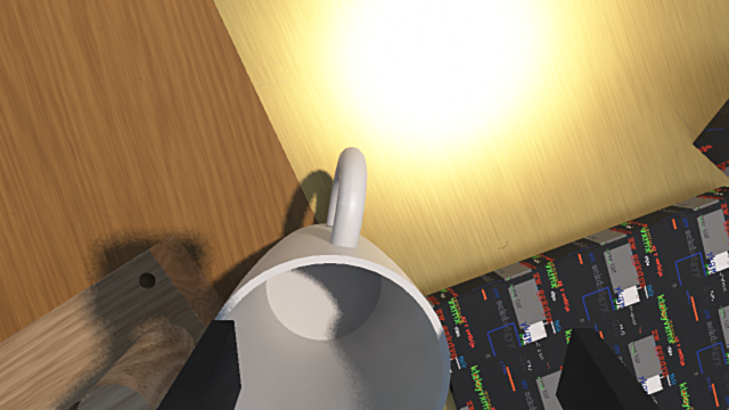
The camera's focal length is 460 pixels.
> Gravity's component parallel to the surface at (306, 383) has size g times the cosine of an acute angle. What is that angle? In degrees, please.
5
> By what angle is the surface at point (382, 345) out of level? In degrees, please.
85
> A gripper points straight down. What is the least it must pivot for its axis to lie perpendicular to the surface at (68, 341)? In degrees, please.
0
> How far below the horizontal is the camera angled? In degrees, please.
81
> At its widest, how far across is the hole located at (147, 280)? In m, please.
0.007
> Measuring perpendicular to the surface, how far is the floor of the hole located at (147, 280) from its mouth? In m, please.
0.014
